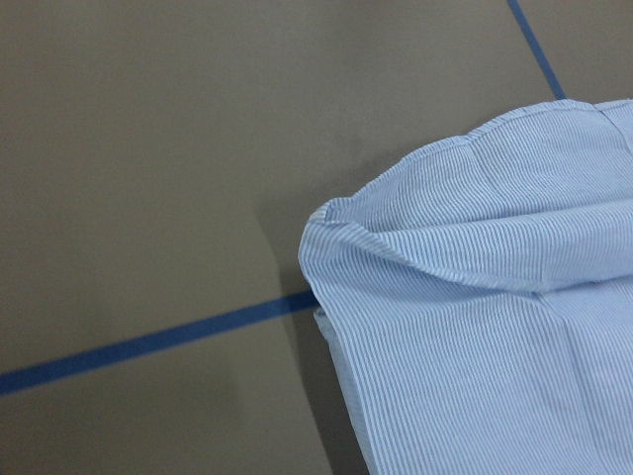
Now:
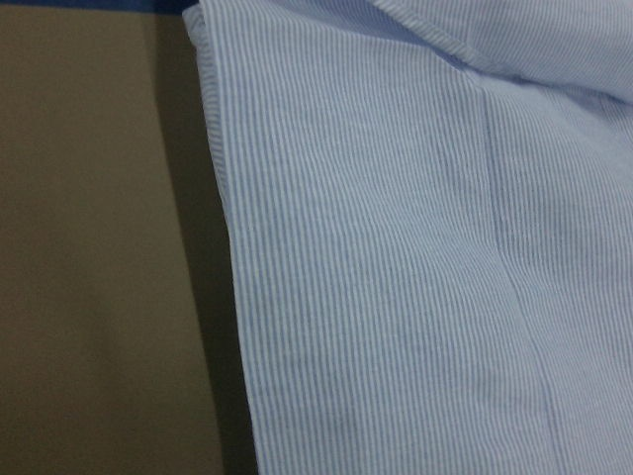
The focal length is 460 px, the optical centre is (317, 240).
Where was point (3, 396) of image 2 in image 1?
out of view
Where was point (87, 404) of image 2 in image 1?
out of view
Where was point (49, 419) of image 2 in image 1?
out of view
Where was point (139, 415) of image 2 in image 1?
out of view
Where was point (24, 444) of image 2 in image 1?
out of view
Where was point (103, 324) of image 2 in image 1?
out of view
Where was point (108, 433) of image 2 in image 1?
out of view
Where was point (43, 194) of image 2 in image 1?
out of view
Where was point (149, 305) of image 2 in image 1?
out of view
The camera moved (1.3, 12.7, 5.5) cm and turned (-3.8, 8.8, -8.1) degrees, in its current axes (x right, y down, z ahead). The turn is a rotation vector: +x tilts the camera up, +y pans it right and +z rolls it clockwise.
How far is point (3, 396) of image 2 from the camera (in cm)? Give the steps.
Same point in image 1: out of view, so can't triangulate
Estimated depth: about 14.4 cm
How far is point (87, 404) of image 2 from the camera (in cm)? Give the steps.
Same point in image 1: out of view, so can't triangulate
Estimated depth: about 15.2 cm
